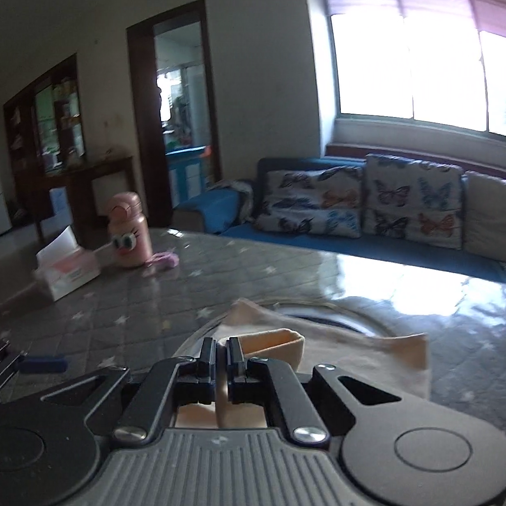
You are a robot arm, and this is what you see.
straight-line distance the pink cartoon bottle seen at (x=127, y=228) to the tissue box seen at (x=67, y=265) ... 14.4 centimetres.
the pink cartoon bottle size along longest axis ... 15.8 centimetres.
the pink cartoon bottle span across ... 8.4 centimetres.
